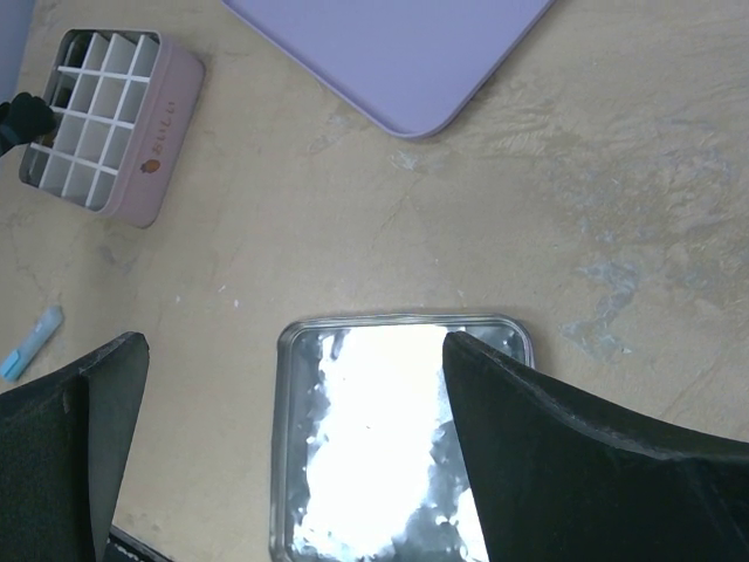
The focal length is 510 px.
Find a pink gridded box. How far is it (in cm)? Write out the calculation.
Location: (126, 79)
Opposite edges: (83, 207), (142, 32)
Apparent span = sqrt((142 - 83)^2 + (207 - 32)^2) = 185 px
Physical span: about 18.2 cm
Distance from the camera = focal length * physical span / apparent span = 510 * 18.2 / 185 = 50.2 cm
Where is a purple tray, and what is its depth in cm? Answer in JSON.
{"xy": [405, 55], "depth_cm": 38.4}
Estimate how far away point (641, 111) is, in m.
0.30
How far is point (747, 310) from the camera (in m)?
0.26
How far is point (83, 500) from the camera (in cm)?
10.5
